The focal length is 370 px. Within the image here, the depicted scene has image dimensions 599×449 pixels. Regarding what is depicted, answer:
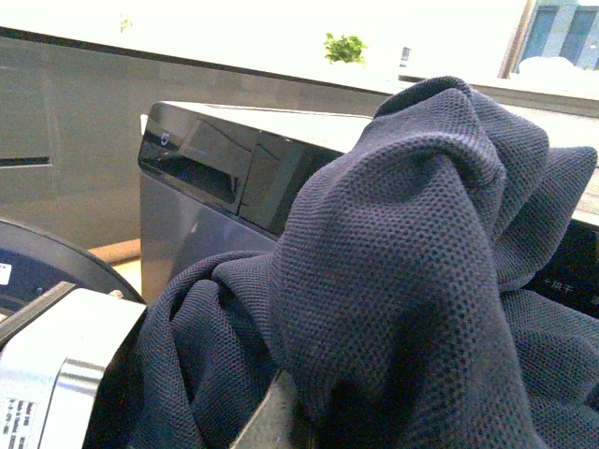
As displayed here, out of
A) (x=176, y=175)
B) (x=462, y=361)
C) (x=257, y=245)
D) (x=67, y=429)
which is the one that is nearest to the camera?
(x=462, y=361)

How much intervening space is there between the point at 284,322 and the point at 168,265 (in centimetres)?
43.0

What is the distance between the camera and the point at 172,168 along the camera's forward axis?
1.383 ft

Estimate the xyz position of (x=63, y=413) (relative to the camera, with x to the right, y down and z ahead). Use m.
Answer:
(-0.052, 0.041, 0.082)

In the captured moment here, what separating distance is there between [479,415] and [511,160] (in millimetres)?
46

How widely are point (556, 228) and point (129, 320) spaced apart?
0.107 meters

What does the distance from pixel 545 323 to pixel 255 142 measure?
0.978 feet

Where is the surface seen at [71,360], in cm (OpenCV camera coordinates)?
(-5.2, 3.0, 8.4)

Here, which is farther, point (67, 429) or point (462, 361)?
point (67, 429)

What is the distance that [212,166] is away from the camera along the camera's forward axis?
15.02 inches

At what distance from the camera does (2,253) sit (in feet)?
1.134

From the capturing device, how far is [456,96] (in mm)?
73

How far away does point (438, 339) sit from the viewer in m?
0.056

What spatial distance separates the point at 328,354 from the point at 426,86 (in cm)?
6.0

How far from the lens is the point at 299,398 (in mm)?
65

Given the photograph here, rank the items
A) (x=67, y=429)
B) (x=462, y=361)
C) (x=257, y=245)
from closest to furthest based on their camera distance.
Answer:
1. (x=462, y=361)
2. (x=67, y=429)
3. (x=257, y=245)

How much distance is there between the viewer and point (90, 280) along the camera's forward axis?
38.7 cm

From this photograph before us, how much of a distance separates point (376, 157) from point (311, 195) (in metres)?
0.014

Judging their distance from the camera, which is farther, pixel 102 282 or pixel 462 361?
pixel 102 282

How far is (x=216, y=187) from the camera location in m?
0.378

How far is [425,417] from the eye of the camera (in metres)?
0.056

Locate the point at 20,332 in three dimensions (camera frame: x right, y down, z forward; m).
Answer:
(-0.067, 0.025, 0.089)

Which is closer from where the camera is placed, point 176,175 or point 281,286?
point 281,286
